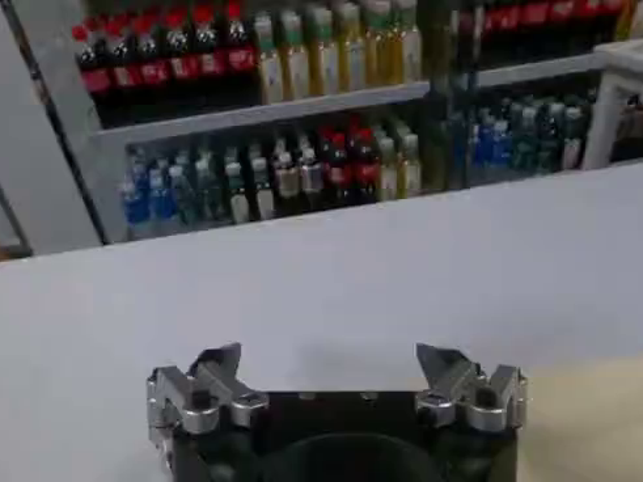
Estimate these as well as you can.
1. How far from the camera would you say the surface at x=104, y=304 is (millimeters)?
approx. 355 millimeters
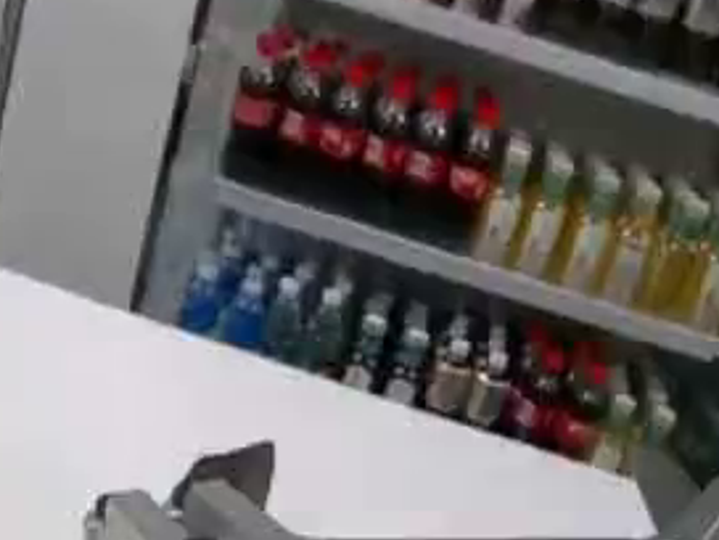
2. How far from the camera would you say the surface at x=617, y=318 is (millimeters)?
approx. 1372 millimeters
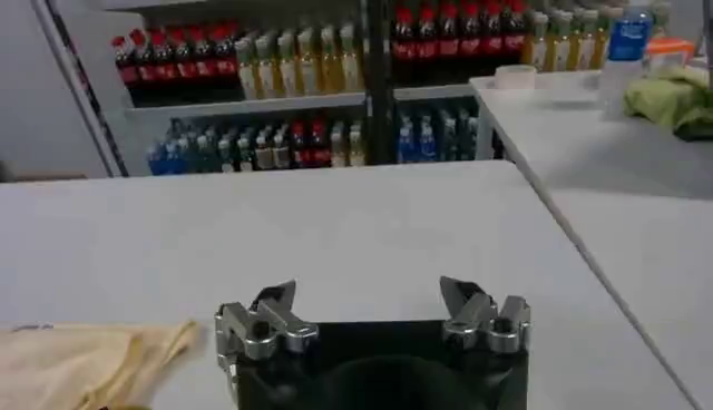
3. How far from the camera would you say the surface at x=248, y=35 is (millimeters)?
approx. 1366 millimeters
